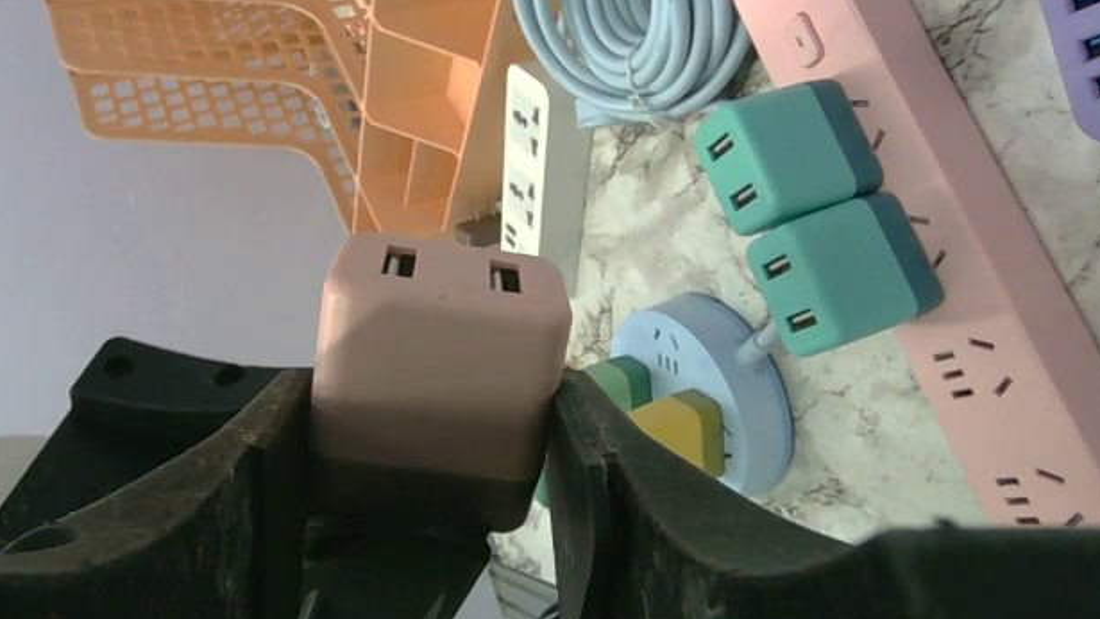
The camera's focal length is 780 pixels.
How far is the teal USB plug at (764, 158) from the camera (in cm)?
24.5
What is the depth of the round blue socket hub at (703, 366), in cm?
36.0
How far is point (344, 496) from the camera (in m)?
0.132
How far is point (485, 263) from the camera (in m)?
0.129
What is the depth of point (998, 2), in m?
0.229
